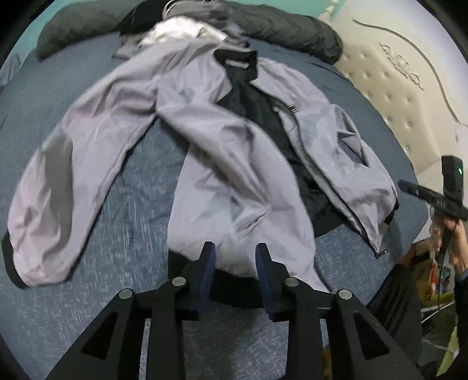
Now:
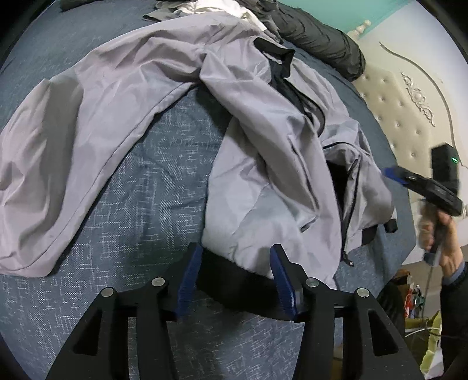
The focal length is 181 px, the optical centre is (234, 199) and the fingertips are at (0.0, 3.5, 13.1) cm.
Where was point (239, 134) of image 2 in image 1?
[198, 150]
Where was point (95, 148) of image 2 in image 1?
[87, 186]
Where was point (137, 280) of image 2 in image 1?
[127, 279]
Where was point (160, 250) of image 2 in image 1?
[142, 255]
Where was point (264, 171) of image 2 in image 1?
[223, 177]
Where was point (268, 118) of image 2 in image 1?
[206, 133]
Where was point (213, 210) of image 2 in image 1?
[176, 218]
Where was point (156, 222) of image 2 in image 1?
[138, 234]
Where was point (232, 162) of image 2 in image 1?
[192, 176]
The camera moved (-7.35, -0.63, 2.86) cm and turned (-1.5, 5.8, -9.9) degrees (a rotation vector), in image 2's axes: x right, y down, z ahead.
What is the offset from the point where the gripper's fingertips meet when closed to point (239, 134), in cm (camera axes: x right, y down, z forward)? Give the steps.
Same point in image 1: (198, 150)
Lens distortion: small
Without the rotation = (198, 150) rotated by (1.5, -5.8, 9.9) degrees = (188, 136)
Disparity in x = 188 − 239 = -51 px
Pixels from centre = 188 − 234 = -46 px
Depth = (focal length × move right − pixels from centre × move ahead) / disparity = (181 × (-7.35) − (-46) × 2.86) / (-51) = (-1330.35 − (-131.56)) / (-51) = -1198.79 / (-51) = 23.5 cm
Right of the camera ≈ 0.6 cm
Down from the camera ≈ -8.8 cm
From the fingertips = (right, down, depth) − fingertips = (0.6, -8.8, 23.5) − (0.0, 3.5, 13.1) = (0.6, -12.3, 10.4) cm
Would the fingertips close on that exact spot? no
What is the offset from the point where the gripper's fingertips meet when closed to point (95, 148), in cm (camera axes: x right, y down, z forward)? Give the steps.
Same point in image 1: (87, 186)
Lens distortion: too large to triangulate
Depth by eye ≈ 14.3 cm
Right of the camera ≈ -14.7 cm
Down from the camera ≈ -5.4 cm
From the fingertips = (right, down, depth) − fingertips = (-14.7, -5.4, 14.3) − (0.0, 3.5, 13.1) = (-14.7, -8.9, 1.2) cm
Would the fingertips close on that exact spot? no
